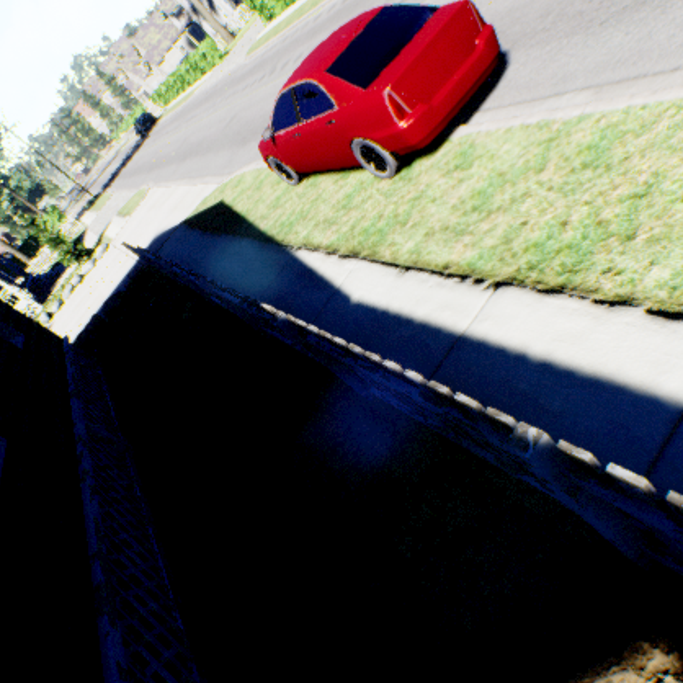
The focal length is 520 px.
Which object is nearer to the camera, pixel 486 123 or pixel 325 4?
pixel 486 123

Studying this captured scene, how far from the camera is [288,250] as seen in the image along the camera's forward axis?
8.10 m

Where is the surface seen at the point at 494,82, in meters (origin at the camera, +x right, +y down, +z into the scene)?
(1.96, -3.40, 6.92)

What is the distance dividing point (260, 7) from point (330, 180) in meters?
26.8

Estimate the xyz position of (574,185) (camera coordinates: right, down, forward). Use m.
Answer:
(1.96, -1.35, 4.61)

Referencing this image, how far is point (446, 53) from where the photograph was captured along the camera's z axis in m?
6.05

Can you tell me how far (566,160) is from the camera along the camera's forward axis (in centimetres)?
486

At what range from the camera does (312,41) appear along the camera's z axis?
17433 millimetres

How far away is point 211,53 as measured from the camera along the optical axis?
124 feet

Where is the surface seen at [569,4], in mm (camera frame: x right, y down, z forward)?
(2844, -4277, 6750)

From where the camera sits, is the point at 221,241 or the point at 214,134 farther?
the point at 214,134

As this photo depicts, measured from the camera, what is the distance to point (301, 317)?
6555 mm

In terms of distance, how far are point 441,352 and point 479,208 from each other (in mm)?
1724

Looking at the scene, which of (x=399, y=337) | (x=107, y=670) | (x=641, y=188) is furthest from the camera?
(x=399, y=337)

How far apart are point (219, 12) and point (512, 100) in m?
57.1

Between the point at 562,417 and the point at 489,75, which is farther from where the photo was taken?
the point at 489,75

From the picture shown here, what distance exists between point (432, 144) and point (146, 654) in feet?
20.8

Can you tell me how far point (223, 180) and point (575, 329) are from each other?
1275 cm

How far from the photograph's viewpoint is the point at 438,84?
240 inches

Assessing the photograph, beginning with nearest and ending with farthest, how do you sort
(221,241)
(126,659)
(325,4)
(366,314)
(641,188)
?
1. (126,659)
2. (641,188)
3. (366,314)
4. (221,241)
5. (325,4)

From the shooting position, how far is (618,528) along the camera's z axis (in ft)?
8.20

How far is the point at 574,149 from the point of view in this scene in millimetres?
4880

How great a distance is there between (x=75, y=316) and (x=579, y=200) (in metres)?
18.5
